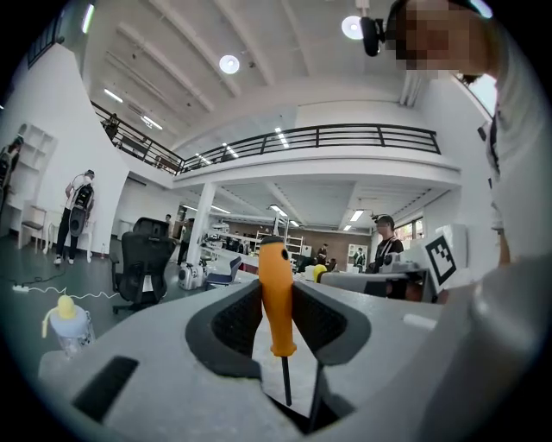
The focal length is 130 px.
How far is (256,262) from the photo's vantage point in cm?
239.6

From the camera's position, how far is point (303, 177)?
2296 millimetres

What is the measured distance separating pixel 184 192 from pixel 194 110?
3914 mm

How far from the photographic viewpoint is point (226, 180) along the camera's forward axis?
2953 mm

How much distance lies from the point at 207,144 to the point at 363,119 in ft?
26.10

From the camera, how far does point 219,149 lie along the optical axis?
12.552ft

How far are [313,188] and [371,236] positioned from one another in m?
4.92

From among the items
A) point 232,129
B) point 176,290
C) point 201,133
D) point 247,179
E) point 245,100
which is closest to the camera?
point 176,290

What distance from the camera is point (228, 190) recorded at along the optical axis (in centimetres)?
446.1

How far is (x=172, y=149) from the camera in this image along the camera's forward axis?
5693 mm

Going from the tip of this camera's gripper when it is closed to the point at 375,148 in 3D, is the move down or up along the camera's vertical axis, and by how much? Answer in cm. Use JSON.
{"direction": "up", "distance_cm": 123.4}

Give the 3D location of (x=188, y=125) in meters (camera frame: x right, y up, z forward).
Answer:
(-4.541, 4.752, 5.180)

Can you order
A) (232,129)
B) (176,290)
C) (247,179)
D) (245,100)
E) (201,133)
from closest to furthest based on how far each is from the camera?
(176,290) → (247,179) → (245,100) → (201,133) → (232,129)

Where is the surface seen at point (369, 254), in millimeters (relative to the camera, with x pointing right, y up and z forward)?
(4771, -1909, 5650)

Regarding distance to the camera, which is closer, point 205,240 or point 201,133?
point 205,240

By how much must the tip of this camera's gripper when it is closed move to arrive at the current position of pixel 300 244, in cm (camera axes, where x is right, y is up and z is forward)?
(131.5, -144.0, 666.9)

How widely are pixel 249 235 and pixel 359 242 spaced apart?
6.00 meters

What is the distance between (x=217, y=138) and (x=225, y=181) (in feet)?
17.41

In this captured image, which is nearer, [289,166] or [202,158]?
[289,166]

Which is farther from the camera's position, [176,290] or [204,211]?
[204,211]

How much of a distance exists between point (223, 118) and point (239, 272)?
5.53 metres

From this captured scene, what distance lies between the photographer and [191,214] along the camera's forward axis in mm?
7720

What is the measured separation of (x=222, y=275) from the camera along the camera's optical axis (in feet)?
6.86

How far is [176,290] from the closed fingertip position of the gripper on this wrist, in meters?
2.73

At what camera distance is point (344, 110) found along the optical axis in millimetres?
2552

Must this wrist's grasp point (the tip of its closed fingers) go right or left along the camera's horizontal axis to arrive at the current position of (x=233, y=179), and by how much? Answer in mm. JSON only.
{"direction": "left", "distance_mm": 974}

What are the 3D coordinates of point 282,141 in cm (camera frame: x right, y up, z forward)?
(16.2, 184.4, 290.2)
